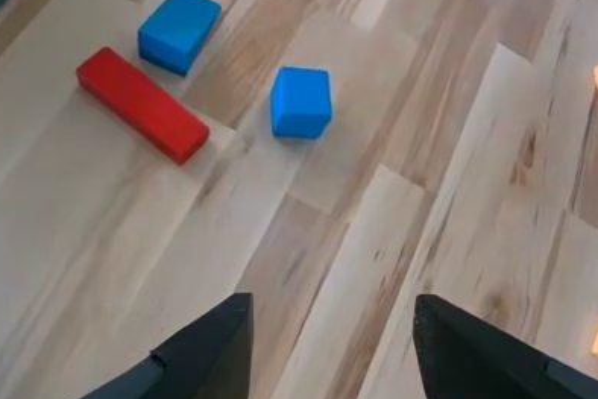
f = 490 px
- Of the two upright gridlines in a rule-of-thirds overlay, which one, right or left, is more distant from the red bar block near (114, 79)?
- right
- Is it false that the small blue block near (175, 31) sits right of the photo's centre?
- yes
